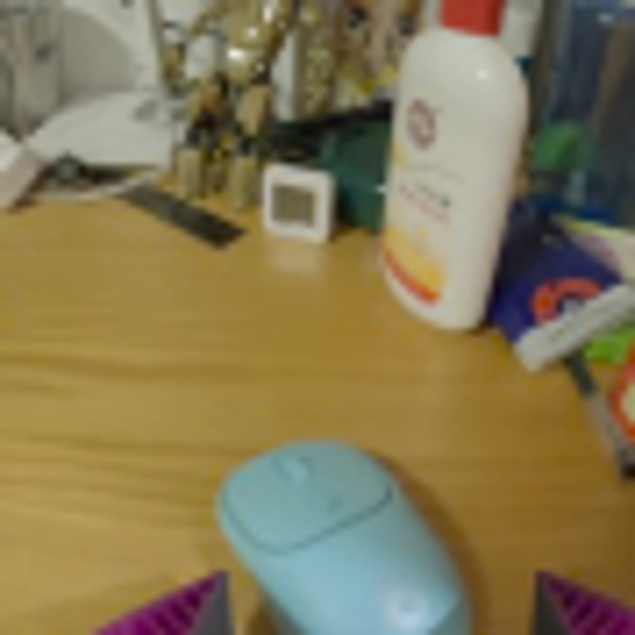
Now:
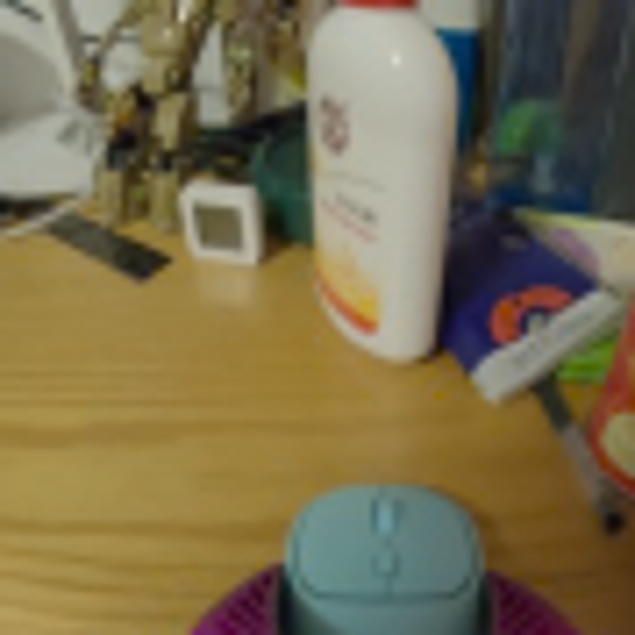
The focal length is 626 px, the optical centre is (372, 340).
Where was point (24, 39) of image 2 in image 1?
[103, 19]
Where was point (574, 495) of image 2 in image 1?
[597, 449]
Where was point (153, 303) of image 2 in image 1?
[228, 266]
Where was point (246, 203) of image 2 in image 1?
[322, 187]
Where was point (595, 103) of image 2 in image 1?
[627, 129]
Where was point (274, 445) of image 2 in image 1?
[345, 390]
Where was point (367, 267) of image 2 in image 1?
[435, 246]
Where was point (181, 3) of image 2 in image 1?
[267, 4]
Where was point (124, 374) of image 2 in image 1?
[207, 324]
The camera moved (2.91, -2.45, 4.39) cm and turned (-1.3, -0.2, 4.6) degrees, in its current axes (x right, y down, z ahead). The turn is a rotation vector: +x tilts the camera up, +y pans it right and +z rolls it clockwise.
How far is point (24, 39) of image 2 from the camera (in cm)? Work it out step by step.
Match in image 1: (103, 19)
Lens distortion: too large to triangulate
Estimated depth ≈ 42.8 cm
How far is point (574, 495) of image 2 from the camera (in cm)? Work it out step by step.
Match in image 1: (597, 449)
Lens distortion: too large to triangulate
Estimated depth ≈ 23.0 cm
